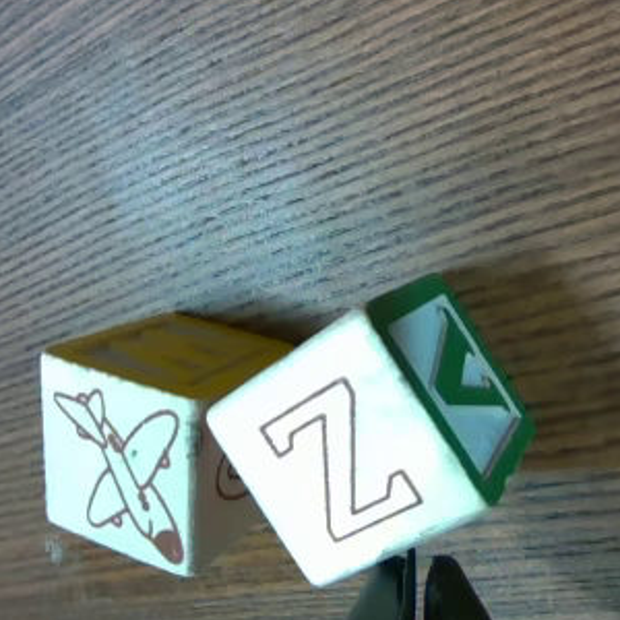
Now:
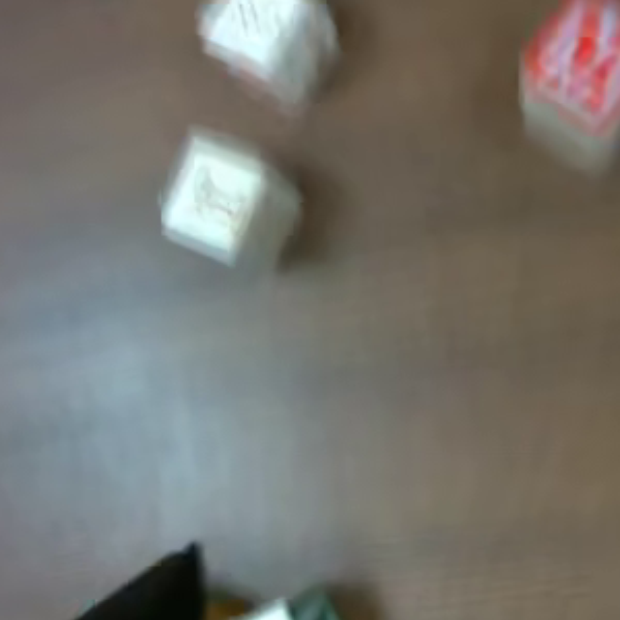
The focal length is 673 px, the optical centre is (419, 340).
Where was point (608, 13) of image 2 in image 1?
out of view
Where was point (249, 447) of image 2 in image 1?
[238, 8]
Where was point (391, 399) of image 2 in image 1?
out of view
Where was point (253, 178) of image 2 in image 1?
out of view
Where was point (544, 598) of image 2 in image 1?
out of view
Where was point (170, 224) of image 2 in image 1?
out of view
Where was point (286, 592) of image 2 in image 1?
[372, 289]
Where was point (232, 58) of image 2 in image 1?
out of view
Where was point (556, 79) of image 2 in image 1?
out of view
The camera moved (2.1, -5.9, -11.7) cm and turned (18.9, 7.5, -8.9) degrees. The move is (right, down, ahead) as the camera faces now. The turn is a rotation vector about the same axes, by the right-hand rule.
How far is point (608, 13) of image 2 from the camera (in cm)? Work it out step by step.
Same point in image 1: out of view, so can't triangulate
Depth by eye ≈ 18.7 cm
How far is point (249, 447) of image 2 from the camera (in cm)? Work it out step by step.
Same point in image 1: (238, 8)
Lens distortion: small
Corrected for the turn = (238, 8) rotated by (-18.9, -7.5, 8.9) degrees = (198, 217)
Disparity in y = 217 - 447 = -230 px
Pixels from centre = 217 - 340 = -123 px
Depth = (focal length * move down - pixels from centre * move ahead) / disparity = (673 * (-5.9) - (-123) * (-11.7)) / (-230) = (-3970.7 - 1439.1) / (-230) = -5409.8 / (-230) = 23.5 cm
